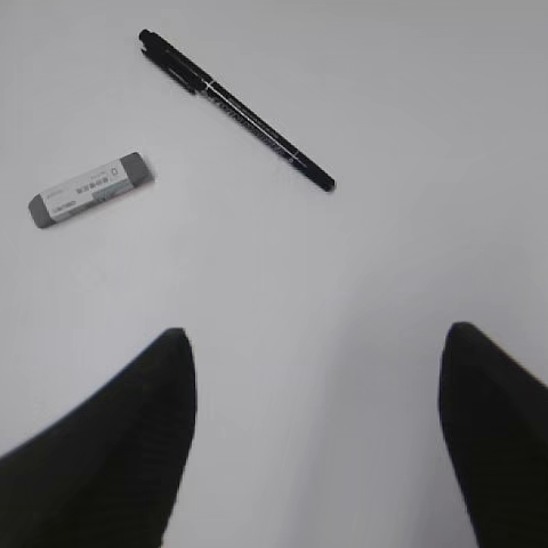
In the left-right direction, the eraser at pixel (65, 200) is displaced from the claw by 13 cm to the left.
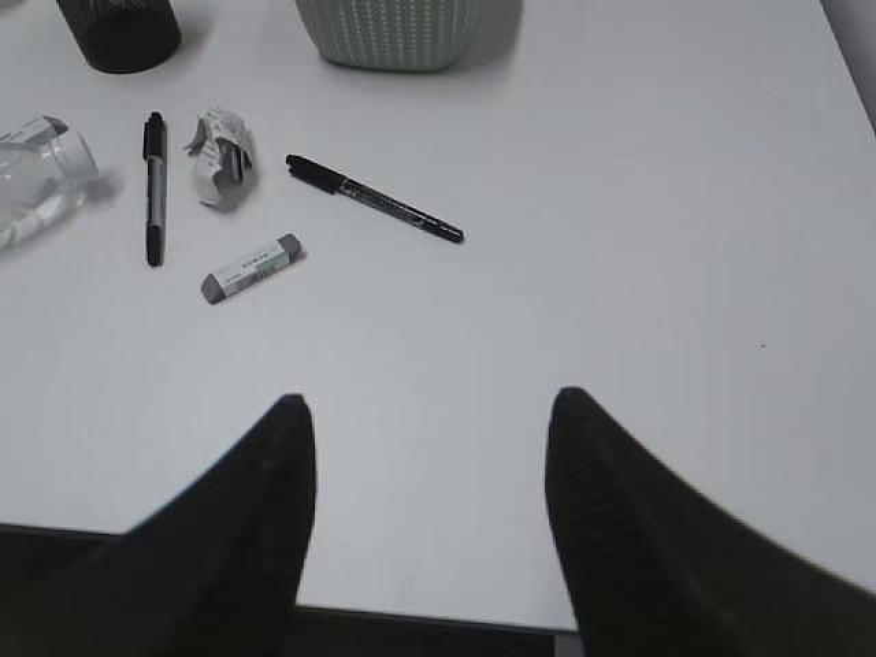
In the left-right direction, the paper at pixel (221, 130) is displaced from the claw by 13 cm to the left.
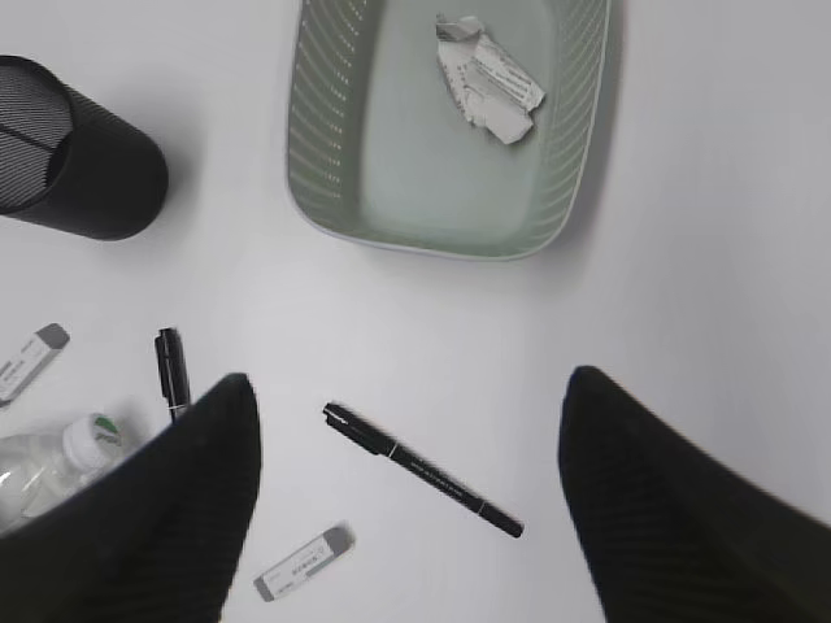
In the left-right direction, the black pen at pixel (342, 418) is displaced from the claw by 4 cm to the left.
